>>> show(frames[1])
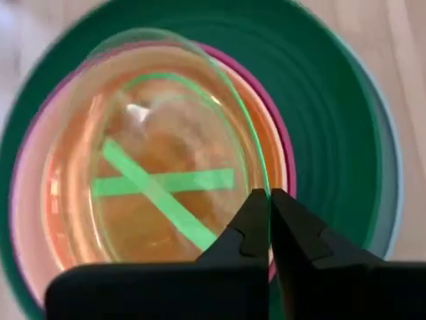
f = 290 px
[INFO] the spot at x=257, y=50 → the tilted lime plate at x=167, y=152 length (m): 0.085
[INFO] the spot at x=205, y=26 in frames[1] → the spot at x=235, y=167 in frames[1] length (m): 0.103
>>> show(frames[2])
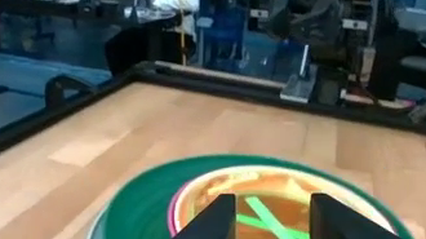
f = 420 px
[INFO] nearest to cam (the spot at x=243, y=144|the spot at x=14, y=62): spot at x=243, y=144
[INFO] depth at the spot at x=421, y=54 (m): 1.030
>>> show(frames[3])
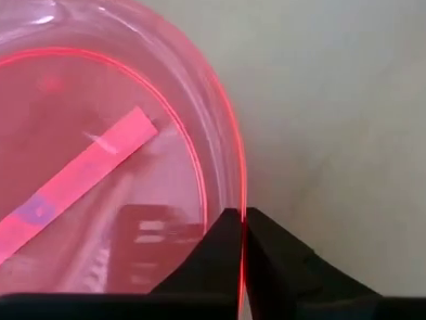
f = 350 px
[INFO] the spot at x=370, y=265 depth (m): 0.116
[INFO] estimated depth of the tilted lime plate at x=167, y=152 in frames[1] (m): 0.174
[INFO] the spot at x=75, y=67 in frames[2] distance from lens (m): 3.817
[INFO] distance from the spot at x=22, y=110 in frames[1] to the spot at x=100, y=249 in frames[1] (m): 0.117
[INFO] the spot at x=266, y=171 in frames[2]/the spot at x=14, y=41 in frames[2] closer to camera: spot at x=266, y=171 in frames[2]
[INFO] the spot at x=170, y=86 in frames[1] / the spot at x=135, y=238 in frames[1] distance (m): 0.092
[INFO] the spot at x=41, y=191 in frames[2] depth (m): 0.429
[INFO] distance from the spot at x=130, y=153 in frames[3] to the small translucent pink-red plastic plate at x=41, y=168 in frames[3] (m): 0.035
